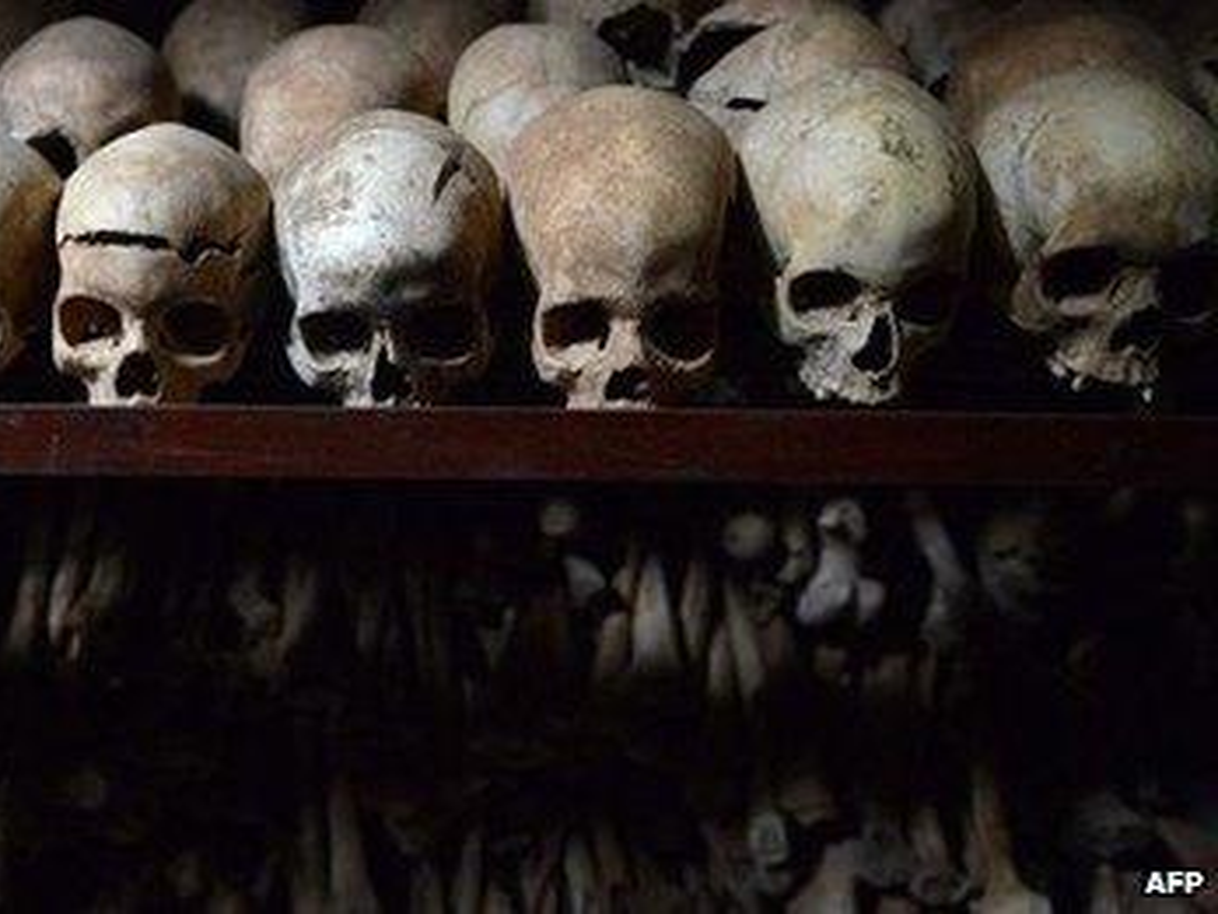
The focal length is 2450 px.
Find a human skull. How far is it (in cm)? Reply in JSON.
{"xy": [862, 225], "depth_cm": 129.9}
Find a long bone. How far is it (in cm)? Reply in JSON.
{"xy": [841, 569], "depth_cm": 151.0}
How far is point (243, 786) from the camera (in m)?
1.63
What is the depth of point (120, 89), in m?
1.50
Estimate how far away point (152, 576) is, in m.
1.59
